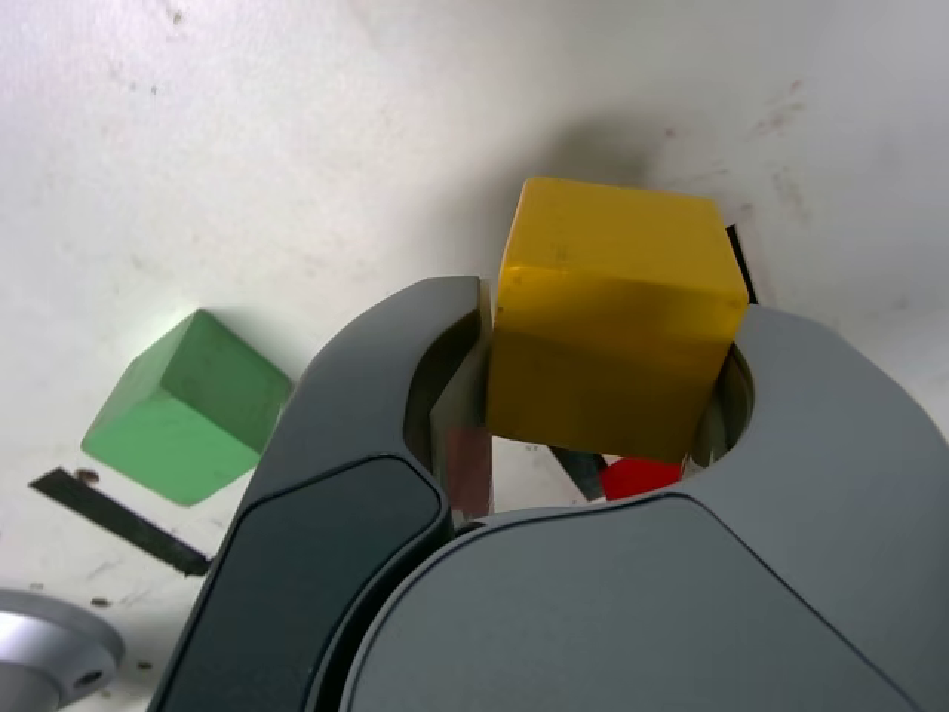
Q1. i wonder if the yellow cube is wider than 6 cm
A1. Nope.

